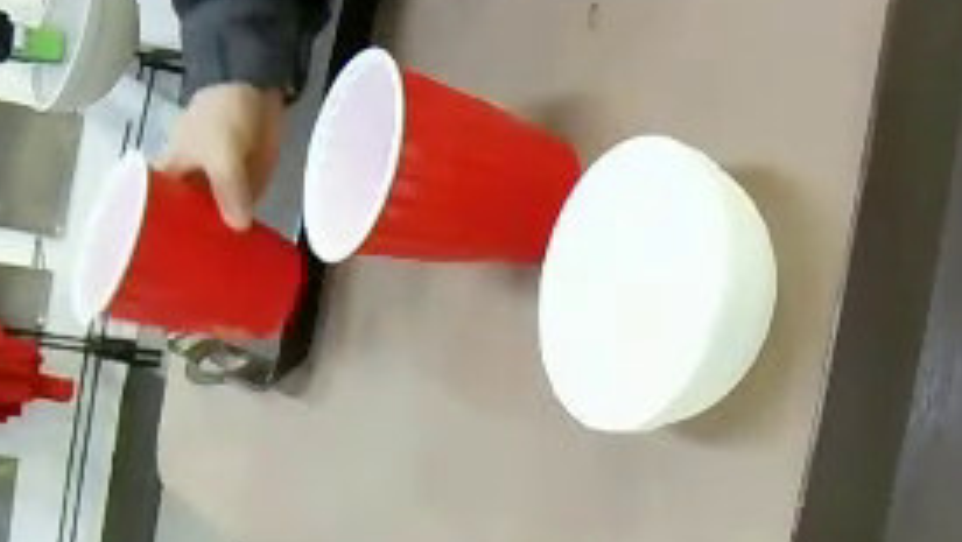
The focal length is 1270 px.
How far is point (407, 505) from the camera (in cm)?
69.8
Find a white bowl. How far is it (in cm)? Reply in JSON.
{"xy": [655, 298], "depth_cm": 45.2}
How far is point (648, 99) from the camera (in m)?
0.550
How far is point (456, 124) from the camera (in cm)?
53.9
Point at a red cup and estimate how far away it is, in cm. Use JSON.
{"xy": [425, 169], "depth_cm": 52.6}
